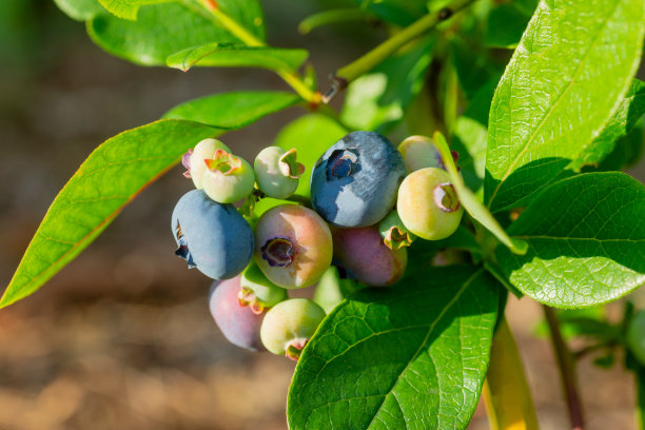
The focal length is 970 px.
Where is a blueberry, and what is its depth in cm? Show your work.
Location: (357, 180)
Edge pixels: (325, 218), (389, 141)
Span in the image = sqrt((389 - 325)^2 + (218 - 141)^2) = 100 px
True span ≈ 1.6 cm
Distance from the camera = focal length * true span / span in the image = 970 * 1.6 / 100 = 15.5 cm
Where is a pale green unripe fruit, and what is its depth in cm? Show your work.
Location: (429, 204)
Edge pixels: (416, 171), (442, 238)
Span in the image = sqrt((442 - 416)^2 + (238 - 171)^2) = 72 px
True span ≈ 1.1 cm
Distance from the camera = focal length * true span / span in the image = 970 * 1.1 / 72 = 14.8 cm
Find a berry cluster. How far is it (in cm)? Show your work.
Location: (307, 231)
Edge pixels: (189, 267), (448, 182)
Span in the image = sqrt((448 - 189)^2 + (267 - 182)^2) = 273 px
True span ≈ 4.3 cm
Distance from the camera = focal length * true span / span in the image = 970 * 4.3 / 273 = 15.3 cm
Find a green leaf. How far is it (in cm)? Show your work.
Location: (581, 241)
Edge pixels: (519, 289), (644, 191)
Span in the image = sqrt((644 - 519)^2 + (289 - 191)^2) = 159 px
True span ≈ 2.5 cm
Distance from the camera = focal length * true span / span in the image = 970 * 2.5 / 159 = 15.3 cm
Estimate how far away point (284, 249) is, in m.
0.15
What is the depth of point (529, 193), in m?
0.16
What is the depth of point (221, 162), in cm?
15.0
